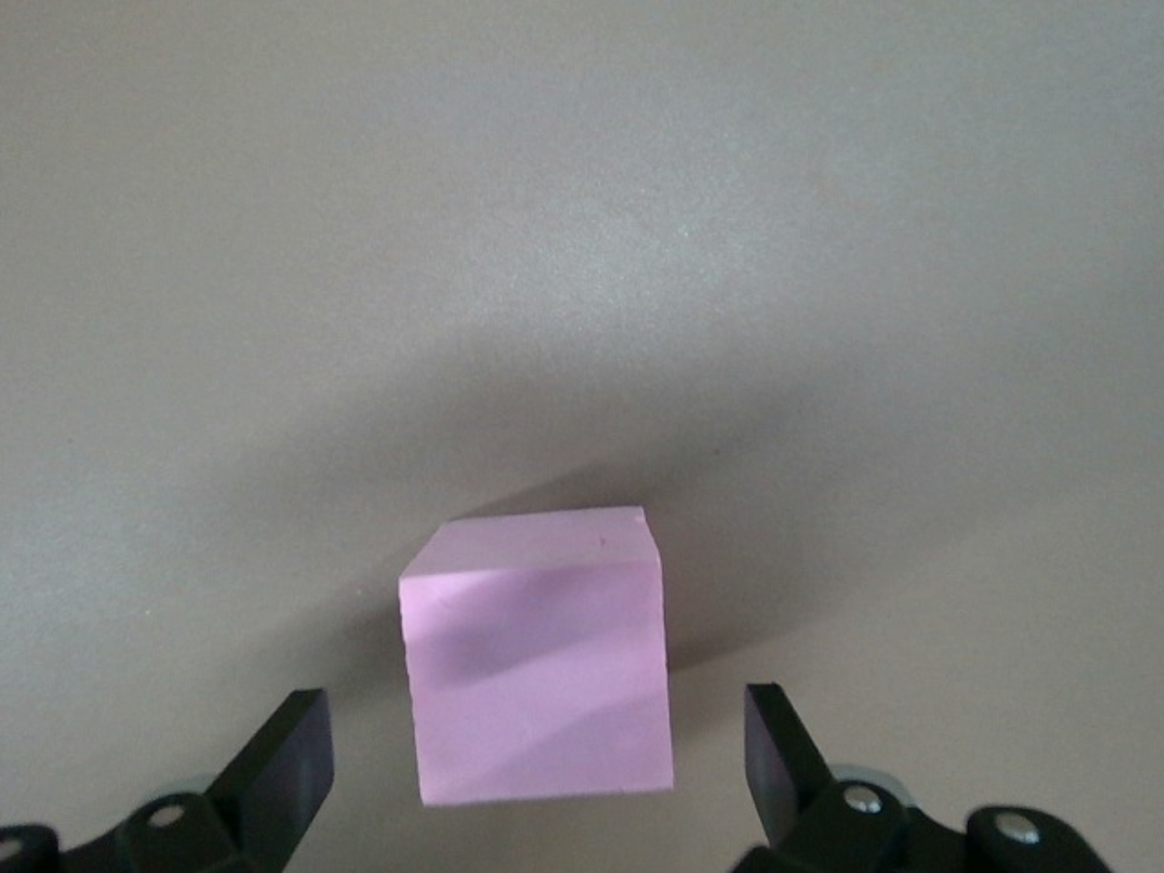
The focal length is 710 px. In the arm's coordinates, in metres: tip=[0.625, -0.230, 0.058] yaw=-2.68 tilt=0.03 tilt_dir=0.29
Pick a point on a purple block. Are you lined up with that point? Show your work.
Purple block: pixel (535, 644)
Spot straight below the gripper: (545, 669)
Error right in the image ~ -0.002 m
Error up in the image ~ 0.007 m
Image right, in the arm's axes = (cos(yaw), sin(yaw)) = (cos(-2.68), sin(-2.68)) = (-0.895, -0.445)
Image up, in the arm's axes = (-sin(yaw), cos(yaw)) = (0.445, -0.895)
Move = error right * image right + error up * image up = -0.002 * (-0.895, -0.445) + 0.007 * (0.445, -0.895) = (0.005, -0.005) m
Target = tip + move = (0.625, -0.230) + (0.005, -0.005) = (0.630, -0.235) m
Distance to move = sqrt(0.005**2 + (-0.005)**2) = 0.007 m
Lined up (within 0.02 m)? 0.007 < 0.02, so yes
